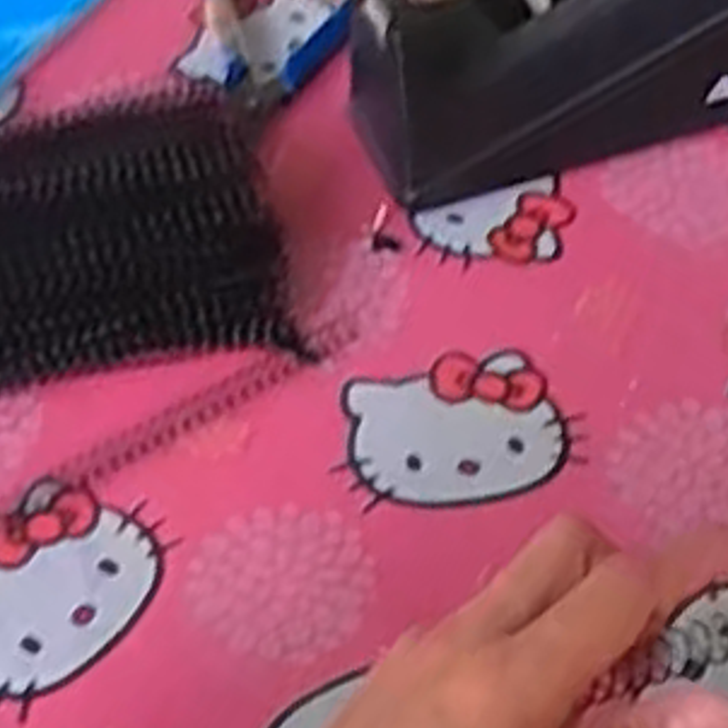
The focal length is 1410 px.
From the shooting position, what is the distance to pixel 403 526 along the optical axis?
0.528 metres

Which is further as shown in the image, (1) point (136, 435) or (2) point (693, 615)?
(1) point (136, 435)

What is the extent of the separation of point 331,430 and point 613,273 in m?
0.143

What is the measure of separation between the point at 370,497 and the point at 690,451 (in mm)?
125

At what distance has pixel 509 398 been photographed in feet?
1.835

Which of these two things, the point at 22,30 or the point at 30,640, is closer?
the point at 30,640

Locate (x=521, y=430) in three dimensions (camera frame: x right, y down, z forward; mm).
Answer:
(62, 26, 549)

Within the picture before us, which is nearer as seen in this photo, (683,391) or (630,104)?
(683,391)

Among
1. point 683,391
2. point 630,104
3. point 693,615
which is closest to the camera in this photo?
point 693,615

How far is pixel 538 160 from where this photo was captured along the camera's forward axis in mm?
626

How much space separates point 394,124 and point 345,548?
18.6 cm

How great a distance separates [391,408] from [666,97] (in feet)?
0.628

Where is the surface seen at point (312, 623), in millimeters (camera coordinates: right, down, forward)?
(-18, 92, 505)

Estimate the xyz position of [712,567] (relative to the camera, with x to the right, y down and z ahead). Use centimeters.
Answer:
(8.8, 5.2, 34.9)

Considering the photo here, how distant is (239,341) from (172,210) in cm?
5.9

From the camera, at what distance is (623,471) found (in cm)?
53.2

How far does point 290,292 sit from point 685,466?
0.581 feet

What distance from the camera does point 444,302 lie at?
598mm

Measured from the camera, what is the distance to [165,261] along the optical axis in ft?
1.893

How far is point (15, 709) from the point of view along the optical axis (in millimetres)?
492

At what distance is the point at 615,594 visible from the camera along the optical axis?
1.110 feet

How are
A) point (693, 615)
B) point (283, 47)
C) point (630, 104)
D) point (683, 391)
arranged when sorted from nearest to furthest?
point (693, 615) → point (683, 391) → point (630, 104) → point (283, 47)

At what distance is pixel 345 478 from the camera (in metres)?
0.542
